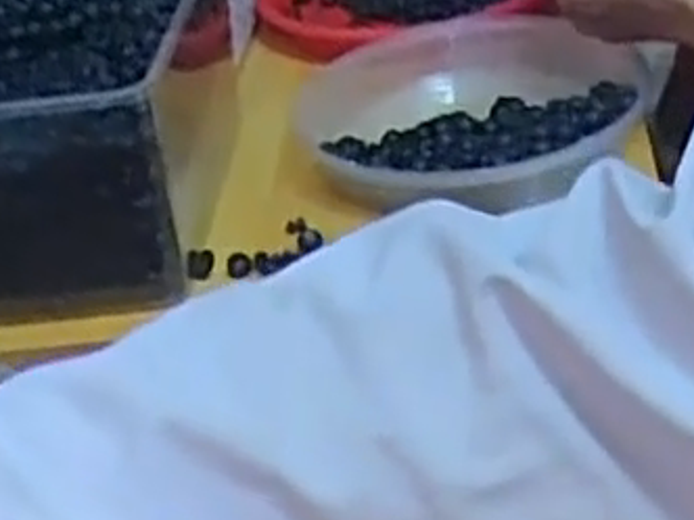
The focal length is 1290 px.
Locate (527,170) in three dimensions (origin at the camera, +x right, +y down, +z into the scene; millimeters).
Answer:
(107, -53, 766)

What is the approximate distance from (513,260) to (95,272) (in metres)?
0.501

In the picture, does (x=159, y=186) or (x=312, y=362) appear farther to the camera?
(x=159, y=186)

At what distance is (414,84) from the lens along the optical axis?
0.967 m

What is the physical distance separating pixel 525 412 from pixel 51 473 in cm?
11.4

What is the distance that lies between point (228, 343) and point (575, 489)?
90mm

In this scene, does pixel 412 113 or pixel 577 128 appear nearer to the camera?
pixel 577 128

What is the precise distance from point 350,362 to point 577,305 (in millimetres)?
55

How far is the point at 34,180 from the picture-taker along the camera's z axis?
2.369 ft

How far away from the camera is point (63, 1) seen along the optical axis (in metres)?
0.938

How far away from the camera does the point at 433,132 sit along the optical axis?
86.7 centimetres

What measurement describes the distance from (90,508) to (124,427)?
0.068ft

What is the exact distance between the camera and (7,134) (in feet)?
2.410

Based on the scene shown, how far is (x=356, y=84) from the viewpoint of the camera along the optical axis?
0.962m

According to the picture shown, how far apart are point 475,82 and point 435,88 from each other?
0.030 metres

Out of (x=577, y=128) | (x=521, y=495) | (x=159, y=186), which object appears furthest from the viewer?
(x=577, y=128)

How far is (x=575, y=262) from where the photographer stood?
0.950 ft

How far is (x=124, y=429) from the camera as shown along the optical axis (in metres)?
0.311

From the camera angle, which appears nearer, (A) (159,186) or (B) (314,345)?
(B) (314,345)

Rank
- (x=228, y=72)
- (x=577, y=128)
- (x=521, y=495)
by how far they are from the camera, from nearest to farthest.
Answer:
(x=521, y=495) → (x=577, y=128) → (x=228, y=72)

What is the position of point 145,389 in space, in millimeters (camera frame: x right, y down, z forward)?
(-48, 31, 313)

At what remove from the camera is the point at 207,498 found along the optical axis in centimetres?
30.7

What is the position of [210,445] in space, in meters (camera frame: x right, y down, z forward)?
(-0.032, 0.044, 0.306)
